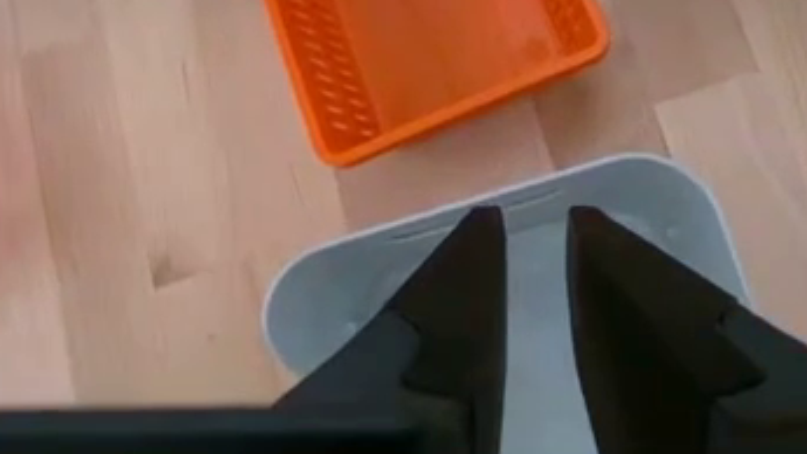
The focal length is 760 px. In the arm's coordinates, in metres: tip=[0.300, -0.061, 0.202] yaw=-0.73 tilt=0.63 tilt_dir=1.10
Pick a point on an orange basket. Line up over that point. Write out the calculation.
Orange basket: at (431, 3)
Where the gripper would land: (591, 288)
Gap right in the picture ≈ -0.064 m
Gap up in the picture ≈ 0.121 m
Picture right, in the arm's axes = (cos(yaw), sin(yaw)) = (cos(-0.73), sin(-0.73)) = (0.745, -0.667)
Picture up, in the arm's axes = (-sin(yaw), cos(yaw)) = (0.667, 0.745)
Move = gap right * picture right + gap up * picture up = -0.064 * (0.745, -0.667) + 0.121 * (0.667, 0.745) = (0.033, 0.133) m
Goal = tip + move = (0.300, -0.061) + (0.033, 0.133) = (0.333, 0.072) m
Distance to move = sqrt(0.033^2 + 0.133^2) = 0.137 m
Lined up before moving (within 0.02 m)? 0.137 >= 0.02, so no
